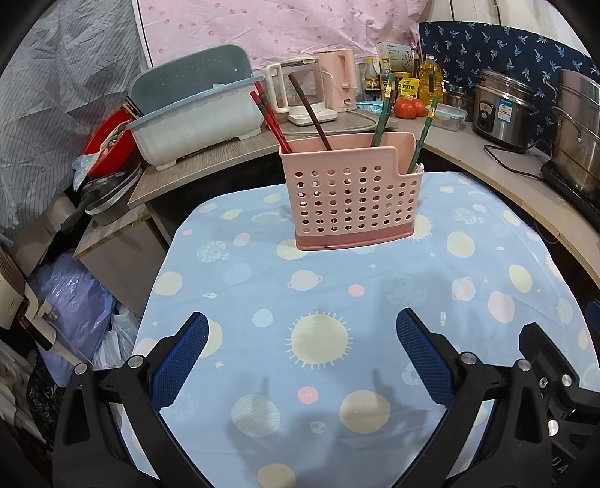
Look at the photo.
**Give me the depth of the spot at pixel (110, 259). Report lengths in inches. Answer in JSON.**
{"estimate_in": 22.3}

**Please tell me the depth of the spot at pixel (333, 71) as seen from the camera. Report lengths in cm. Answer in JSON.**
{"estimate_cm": 62.2}

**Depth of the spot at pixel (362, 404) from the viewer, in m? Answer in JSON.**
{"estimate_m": 0.174}

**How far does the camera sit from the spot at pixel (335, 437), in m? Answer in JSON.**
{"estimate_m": 0.153}

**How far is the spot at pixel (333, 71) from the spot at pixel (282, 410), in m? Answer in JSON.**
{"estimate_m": 0.877}

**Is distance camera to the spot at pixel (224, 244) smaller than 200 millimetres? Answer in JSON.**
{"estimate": false}

